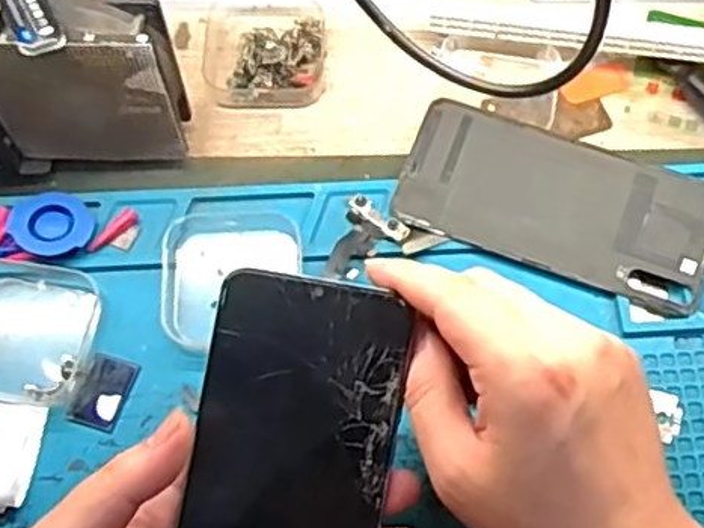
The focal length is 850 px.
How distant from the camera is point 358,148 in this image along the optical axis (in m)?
0.444

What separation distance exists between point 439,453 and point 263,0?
29.2cm

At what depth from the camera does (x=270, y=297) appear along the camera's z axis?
12.29 inches

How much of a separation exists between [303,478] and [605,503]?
4.23 inches

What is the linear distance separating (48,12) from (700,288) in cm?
31.0

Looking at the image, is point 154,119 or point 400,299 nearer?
point 400,299

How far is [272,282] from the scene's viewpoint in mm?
313

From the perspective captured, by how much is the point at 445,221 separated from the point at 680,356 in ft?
0.417

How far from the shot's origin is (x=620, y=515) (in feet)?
0.870

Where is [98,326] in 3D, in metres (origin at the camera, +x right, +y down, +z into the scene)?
(-0.114, 0.029, 0.392)

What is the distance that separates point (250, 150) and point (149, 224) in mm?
66

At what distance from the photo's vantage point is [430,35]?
1.494 feet

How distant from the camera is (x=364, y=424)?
0.305 metres

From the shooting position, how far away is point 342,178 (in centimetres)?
43.0

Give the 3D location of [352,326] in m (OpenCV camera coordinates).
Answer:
(0.001, 0.023, 0.309)

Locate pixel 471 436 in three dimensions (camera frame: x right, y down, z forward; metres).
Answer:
(0.042, 0.060, 0.286)

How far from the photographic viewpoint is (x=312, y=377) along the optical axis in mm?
307

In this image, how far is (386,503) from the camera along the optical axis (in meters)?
0.304

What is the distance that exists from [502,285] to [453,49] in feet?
0.655
